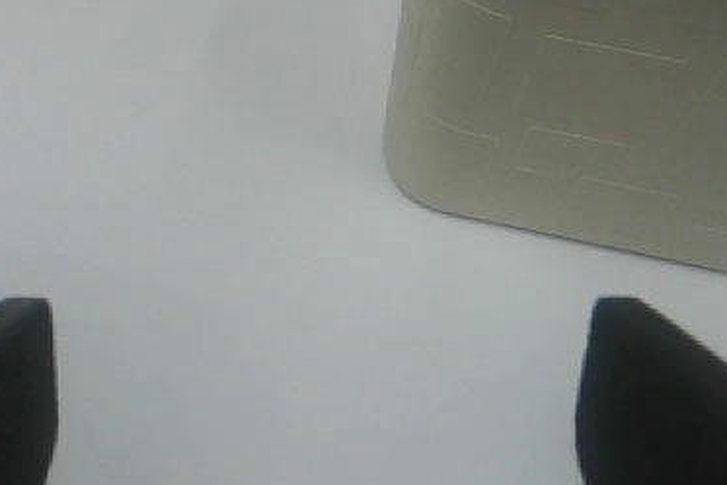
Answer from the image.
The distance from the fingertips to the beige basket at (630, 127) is 10 in.
